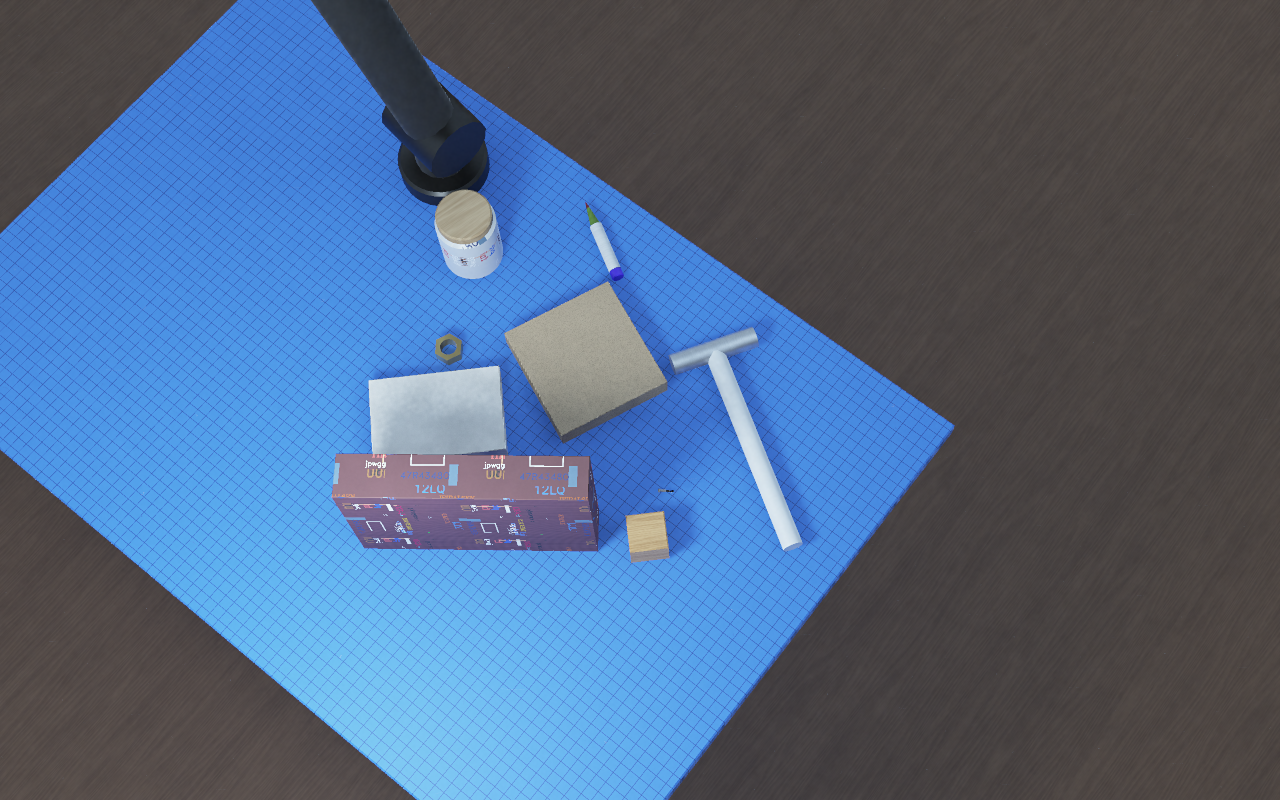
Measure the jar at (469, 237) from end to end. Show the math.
Actual span ~ 11.7 cm
Edges: (455, 191), (481, 276)
Span in pixels = sqrt((481 - 455)**2 + (276 - 191)**2) = 89 px
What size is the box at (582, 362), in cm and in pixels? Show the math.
Actual span ~ 14.8 cm
Edges: (533, 389), (638, 333)
Span in pixels = sqrt((638 - 533)**2 + (389 - 333)**2) = 119 px
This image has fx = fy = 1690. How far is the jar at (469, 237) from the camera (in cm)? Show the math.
Depth = focal length * actual span / span in pixels = 1690 * 11.7 / 89 = 222.2 cm
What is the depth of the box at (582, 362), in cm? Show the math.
Depth = focal length * actual span / span in pixels = 1690 * 14.8 / 119 = 210.2 cm
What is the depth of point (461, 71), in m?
3.022
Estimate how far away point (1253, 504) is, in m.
2.690
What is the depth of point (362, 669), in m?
1.992
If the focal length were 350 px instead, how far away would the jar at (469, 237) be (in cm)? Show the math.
Depth = focal length * actual span / span in pixels = 350 * 11.7 / 89 = 46.0 cm
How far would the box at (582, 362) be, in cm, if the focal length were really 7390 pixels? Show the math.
Depth = focal length * actual span / span in pixels = 7390 * 14.8 / 119 = 919.1 cm
